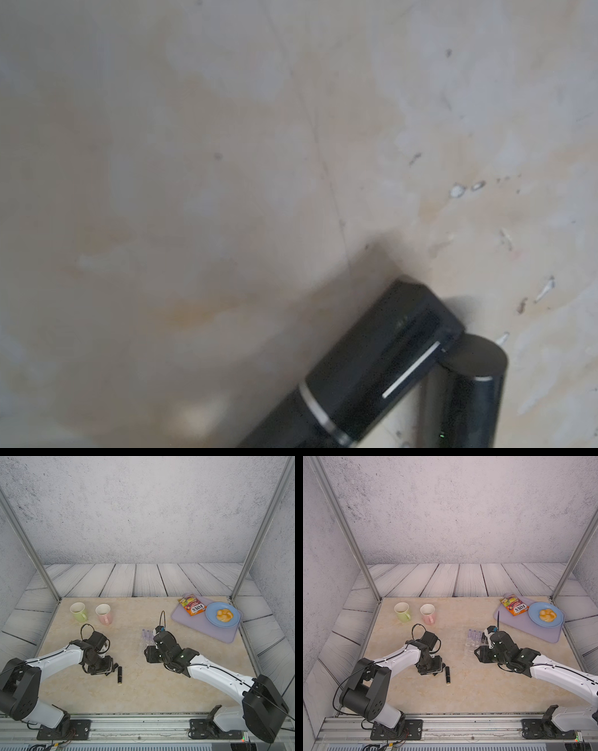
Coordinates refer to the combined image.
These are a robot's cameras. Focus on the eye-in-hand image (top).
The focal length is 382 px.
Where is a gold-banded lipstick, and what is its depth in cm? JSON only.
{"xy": [465, 426], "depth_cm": 10.5}
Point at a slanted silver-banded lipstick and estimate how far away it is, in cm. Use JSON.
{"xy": [338, 409], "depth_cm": 9.2}
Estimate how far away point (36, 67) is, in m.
0.064
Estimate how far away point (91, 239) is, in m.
0.076
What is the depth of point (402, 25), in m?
0.077
